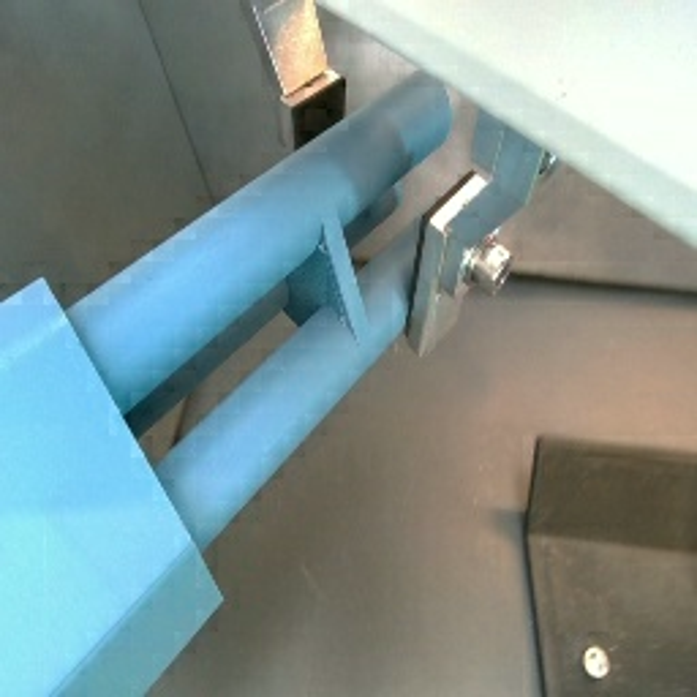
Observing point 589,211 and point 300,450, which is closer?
point 300,450

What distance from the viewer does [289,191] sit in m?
0.11

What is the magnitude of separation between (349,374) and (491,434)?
0.539 ft

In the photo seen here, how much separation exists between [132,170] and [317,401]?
221 mm

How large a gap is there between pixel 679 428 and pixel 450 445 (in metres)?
0.14

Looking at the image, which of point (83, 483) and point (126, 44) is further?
point (126, 44)

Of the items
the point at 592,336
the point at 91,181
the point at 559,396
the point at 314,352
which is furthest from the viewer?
the point at 592,336

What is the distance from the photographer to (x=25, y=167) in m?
0.22

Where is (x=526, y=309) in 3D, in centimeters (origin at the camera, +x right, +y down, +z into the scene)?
(13.6, -2.3, 31.0)

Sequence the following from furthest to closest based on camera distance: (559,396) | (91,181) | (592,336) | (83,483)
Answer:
(592,336)
(559,396)
(91,181)
(83,483)

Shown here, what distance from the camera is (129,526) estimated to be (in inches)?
3.19

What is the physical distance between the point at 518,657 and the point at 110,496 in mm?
203

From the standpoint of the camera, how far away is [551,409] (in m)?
0.27

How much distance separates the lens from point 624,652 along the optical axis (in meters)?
0.20

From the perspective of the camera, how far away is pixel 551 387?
27.9cm

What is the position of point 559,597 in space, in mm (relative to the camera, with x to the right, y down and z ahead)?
(110, 93, 212)

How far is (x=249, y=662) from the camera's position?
205 millimetres

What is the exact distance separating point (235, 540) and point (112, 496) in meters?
0.16

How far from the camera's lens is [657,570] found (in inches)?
8.59

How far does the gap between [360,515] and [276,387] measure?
139mm

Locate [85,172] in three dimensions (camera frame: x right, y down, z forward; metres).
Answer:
(-0.150, -0.079, 0.248)

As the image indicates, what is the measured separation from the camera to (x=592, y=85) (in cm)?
5.7
